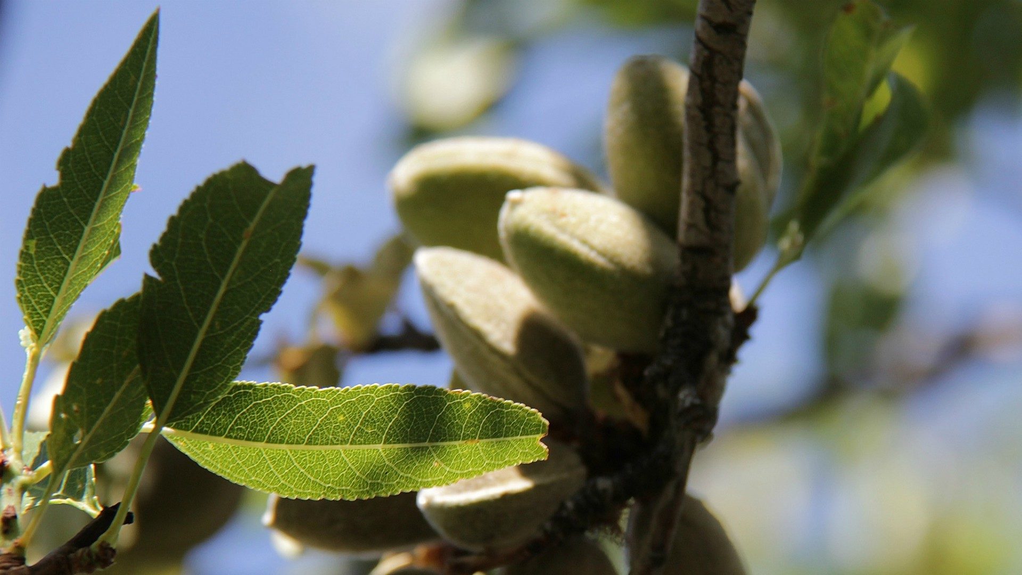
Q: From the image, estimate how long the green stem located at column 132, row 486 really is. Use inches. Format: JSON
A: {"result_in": 0.9}
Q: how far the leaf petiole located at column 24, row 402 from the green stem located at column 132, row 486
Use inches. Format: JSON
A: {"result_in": 0.9}
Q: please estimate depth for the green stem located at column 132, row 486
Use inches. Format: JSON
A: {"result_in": 8.6}
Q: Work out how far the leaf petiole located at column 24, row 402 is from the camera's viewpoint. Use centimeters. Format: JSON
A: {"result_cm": 22.1}
